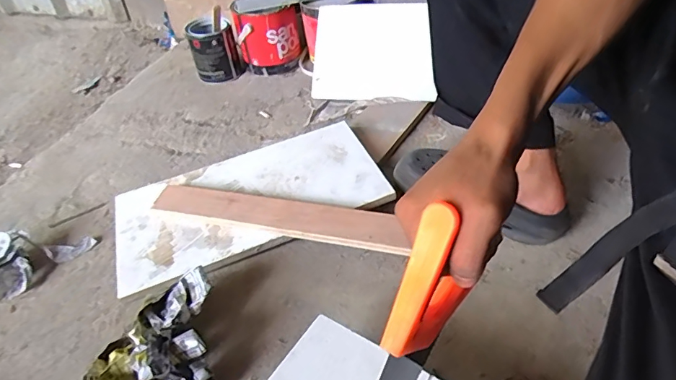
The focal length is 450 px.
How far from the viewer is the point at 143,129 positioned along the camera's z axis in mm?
988

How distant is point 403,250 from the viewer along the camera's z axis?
614mm

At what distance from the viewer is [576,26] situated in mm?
318

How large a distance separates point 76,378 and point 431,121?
72.8 centimetres

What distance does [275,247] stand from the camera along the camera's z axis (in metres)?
0.682

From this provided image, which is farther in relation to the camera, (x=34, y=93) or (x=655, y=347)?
(x=34, y=93)

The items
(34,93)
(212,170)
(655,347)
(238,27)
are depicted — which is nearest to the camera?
(655,347)

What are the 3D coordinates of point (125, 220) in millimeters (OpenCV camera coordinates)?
(-340, 49, 736)

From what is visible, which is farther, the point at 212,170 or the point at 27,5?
the point at 27,5

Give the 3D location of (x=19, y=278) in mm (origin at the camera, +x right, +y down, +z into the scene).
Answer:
(-459, 127, 673)

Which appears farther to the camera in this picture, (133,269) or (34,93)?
(34,93)

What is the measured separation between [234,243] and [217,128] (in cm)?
37.9

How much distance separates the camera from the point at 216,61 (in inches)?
43.14

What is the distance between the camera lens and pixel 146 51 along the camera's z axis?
1.410 metres

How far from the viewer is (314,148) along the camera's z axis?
0.810 metres

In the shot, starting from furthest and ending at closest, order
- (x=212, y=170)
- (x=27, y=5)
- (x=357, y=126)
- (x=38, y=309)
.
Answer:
(x=27, y=5)
(x=357, y=126)
(x=212, y=170)
(x=38, y=309)

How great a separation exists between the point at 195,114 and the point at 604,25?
869mm

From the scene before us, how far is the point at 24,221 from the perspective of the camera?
794 millimetres

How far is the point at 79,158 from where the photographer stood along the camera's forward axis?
0.917 metres

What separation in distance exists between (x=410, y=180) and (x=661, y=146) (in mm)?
405

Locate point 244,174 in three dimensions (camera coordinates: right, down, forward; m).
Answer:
(-0.161, -0.027, 0.787)

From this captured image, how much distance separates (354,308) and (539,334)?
23.9 cm

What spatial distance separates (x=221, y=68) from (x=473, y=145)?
0.932 m
